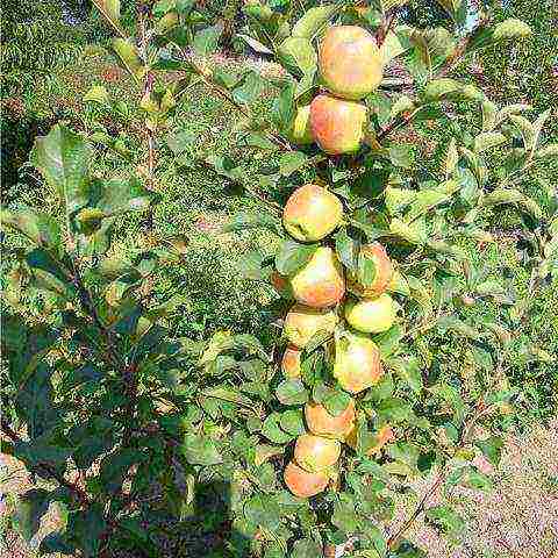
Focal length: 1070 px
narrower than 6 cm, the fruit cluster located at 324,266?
No.
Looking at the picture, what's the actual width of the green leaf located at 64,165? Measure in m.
0.05 m.
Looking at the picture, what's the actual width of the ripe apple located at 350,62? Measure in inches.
3 in.
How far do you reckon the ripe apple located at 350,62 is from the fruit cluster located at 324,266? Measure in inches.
10 in.
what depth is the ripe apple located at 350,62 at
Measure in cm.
110 cm.
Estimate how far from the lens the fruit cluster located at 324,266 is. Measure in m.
1.24 m.
